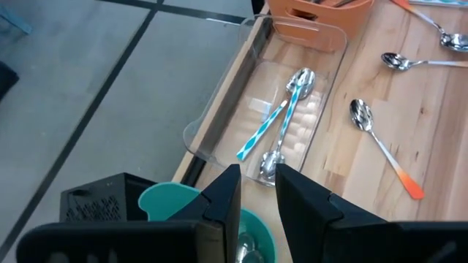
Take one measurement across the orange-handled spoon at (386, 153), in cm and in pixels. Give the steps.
True size ~ 16.7 cm
Endpoints: (352, 101), (415, 198)
Size in the image = sqrt((415 - 352)**2 + (198 - 101)**2) = 116 px
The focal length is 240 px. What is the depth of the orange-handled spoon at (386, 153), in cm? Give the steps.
Distance = focal length * true size / size in the image = 240 * 16.7 / 116 = 34.6 cm
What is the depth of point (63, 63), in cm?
186.0
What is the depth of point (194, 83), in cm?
151.2
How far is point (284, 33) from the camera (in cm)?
44.9
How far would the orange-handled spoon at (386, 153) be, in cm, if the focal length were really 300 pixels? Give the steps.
Distance = focal length * true size / size in the image = 300 * 16.7 / 116 = 43.2 cm
